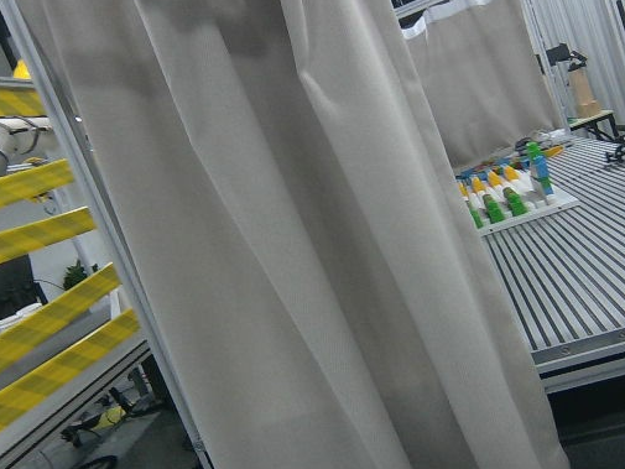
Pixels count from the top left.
Would pixel [590, 280] be farther from the viewpoint than pixel [178, 214]? (Y/N)
Y.
Would pixel [582, 329] be farther from the viewpoint than pixel [579, 265]? (Y/N)
N.
Would pixel [607, 240] be farther from the viewpoint than pixel [534, 224]? (Y/N)
N.
